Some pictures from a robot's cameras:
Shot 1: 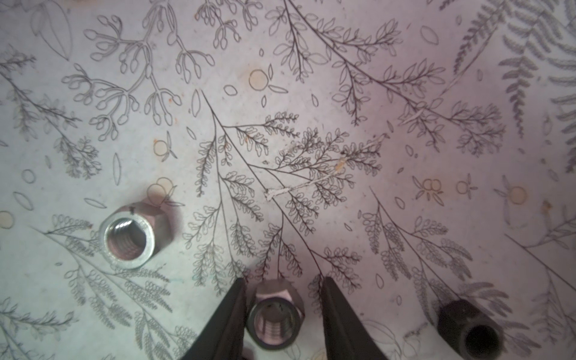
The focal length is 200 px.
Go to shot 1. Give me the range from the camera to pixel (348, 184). 3.8in from the camera.
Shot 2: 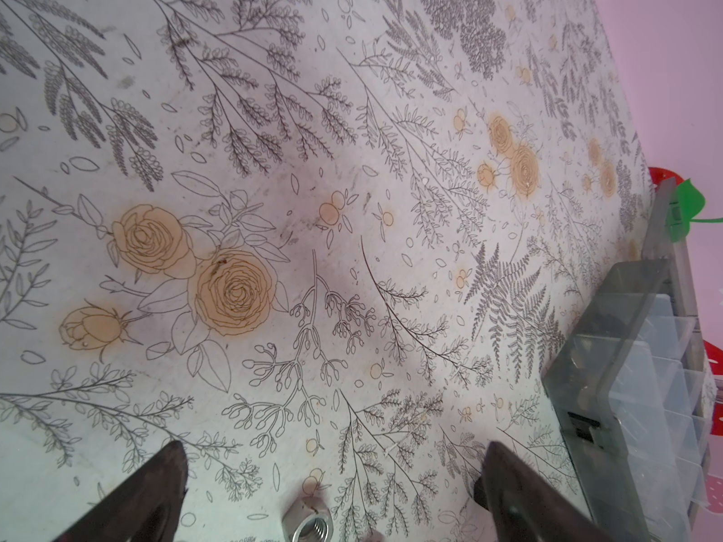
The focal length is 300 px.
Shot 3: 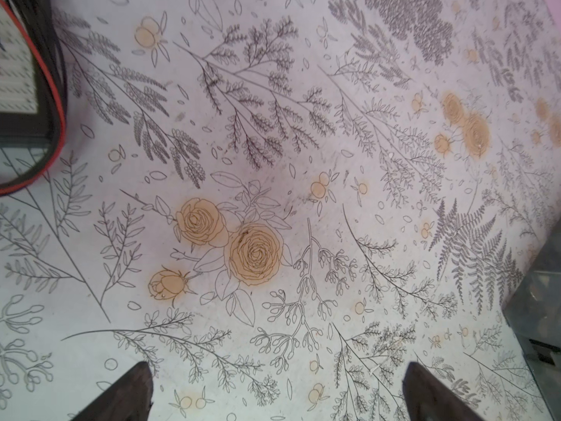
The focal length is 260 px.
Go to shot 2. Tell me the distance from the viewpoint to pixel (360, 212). Somewhere near 7.3in.
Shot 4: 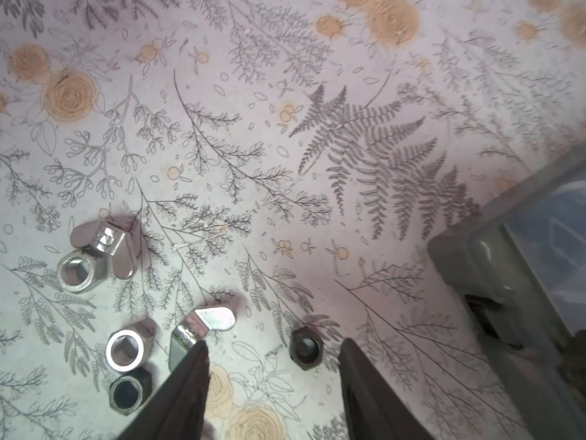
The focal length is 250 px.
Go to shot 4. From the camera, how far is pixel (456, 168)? Around 8.0in.
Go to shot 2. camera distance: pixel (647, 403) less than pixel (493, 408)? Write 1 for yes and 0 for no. 0
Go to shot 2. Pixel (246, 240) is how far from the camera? Roughly 5.8in.
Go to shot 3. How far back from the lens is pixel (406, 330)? Looks like 8.7in.
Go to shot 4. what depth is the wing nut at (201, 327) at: Roughly 6.0in.
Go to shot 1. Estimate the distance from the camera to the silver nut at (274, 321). Roughly 3.7in.
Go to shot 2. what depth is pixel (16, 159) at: Looks like 4.0in.
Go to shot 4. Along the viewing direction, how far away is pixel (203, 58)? The camera is 7.4in from pixel (203, 58).
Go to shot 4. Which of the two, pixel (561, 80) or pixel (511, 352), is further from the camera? pixel (561, 80)
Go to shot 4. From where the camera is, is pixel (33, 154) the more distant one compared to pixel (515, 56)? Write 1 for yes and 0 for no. 0
